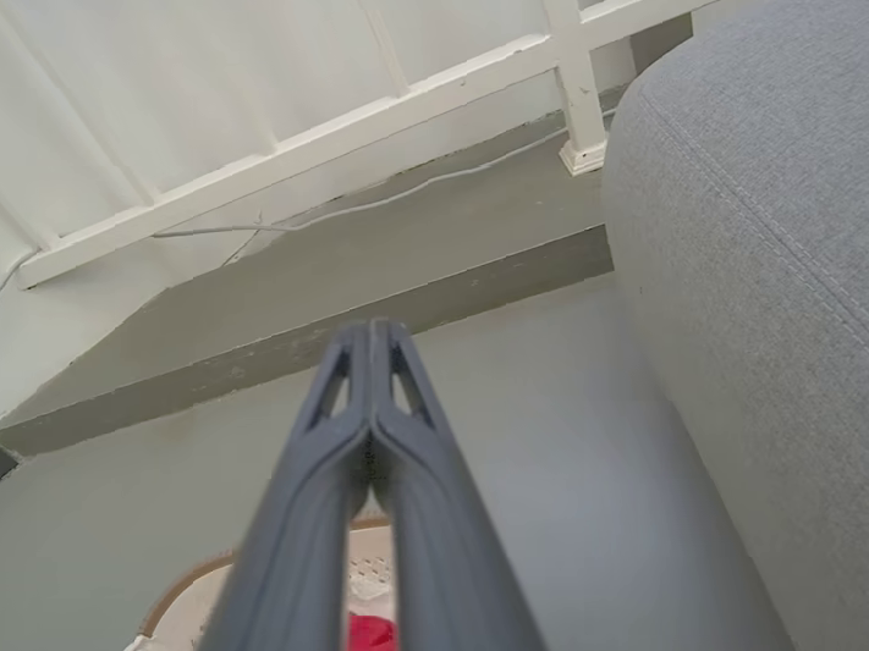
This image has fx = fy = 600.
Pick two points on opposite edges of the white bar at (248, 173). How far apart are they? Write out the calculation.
Physical size ≈ 82.1 cm
Edge pixels: (20, 269), (553, 46)
Size in the image = √((553 - 20)² + (269 - 46)²) = 578 px
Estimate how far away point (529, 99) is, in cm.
94.0
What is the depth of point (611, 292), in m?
0.699
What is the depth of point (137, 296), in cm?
106.5
